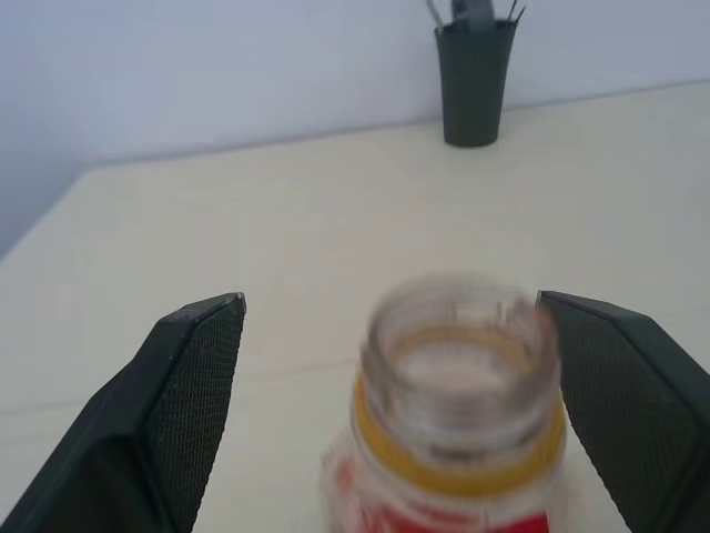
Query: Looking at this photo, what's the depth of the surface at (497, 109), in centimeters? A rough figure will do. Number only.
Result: 48
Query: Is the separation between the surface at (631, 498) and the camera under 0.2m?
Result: Yes.
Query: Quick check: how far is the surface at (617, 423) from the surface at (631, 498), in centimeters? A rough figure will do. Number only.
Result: 1
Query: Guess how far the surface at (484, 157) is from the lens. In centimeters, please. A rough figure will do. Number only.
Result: 46
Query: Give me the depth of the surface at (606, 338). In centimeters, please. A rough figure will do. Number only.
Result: 8
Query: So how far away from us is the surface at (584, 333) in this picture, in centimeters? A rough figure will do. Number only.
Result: 8
